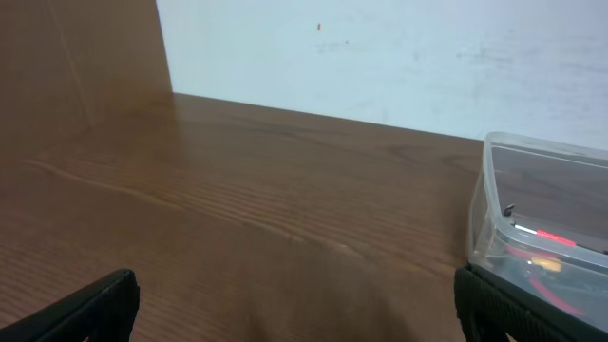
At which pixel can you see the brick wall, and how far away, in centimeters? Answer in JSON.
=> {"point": null, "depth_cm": null}
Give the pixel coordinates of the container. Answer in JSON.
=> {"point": [532, 203]}
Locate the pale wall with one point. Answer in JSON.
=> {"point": [399, 57]}
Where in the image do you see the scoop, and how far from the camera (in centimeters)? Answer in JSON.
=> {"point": null, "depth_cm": null}
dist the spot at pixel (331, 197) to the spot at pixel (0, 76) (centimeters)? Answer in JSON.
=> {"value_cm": 47.8}
